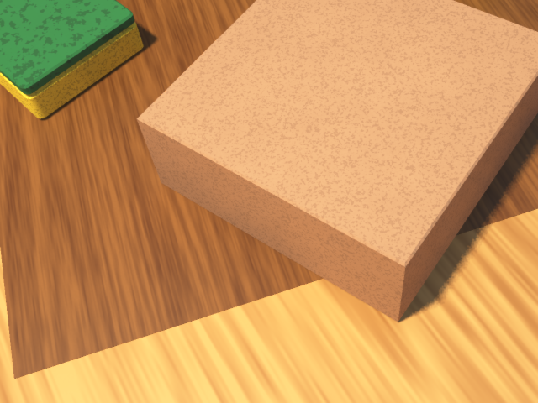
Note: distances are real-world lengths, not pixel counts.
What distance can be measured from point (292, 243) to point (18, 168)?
0.140 m

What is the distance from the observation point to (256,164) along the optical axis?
260 mm

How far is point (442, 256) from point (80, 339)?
147 millimetres

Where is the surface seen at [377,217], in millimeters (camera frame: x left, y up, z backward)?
(-37, -6, -242)

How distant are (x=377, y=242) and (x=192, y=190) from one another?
0.093 meters

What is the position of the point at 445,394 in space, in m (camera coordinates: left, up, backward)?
(-0.063, -0.069, -0.253)

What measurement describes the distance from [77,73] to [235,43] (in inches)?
3.55

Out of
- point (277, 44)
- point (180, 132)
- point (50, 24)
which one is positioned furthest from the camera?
point (50, 24)

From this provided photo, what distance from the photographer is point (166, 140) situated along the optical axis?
0.907 ft

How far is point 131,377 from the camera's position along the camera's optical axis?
267 mm

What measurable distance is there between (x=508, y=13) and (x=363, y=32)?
0.105m

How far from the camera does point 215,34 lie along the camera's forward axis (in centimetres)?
36.5

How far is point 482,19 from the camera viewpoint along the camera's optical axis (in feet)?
0.950

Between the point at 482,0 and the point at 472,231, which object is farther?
the point at 482,0

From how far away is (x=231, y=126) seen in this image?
0.271 metres

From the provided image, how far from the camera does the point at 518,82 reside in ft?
0.883

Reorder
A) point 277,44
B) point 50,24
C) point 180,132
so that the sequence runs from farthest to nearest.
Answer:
1. point 50,24
2. point 277,44
3. point 180,132

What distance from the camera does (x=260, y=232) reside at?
28.6 cm

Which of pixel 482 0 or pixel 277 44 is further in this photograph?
pixel 482 0

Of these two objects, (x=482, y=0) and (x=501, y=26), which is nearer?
(x=501, y=26)

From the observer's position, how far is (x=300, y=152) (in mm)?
261

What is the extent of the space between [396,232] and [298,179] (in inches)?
1.58

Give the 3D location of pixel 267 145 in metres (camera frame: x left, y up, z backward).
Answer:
(0.000, 0.021, -0.264)
